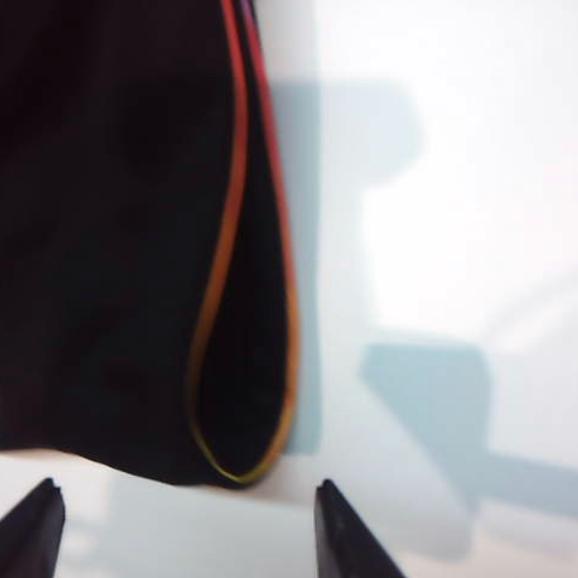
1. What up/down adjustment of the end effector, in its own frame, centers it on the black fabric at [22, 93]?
Move 0.038 metres up.
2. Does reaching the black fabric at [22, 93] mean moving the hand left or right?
Left, judging by the image.
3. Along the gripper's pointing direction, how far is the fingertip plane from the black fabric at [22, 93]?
The black fabric at [22, 93]: 0.141 metres.
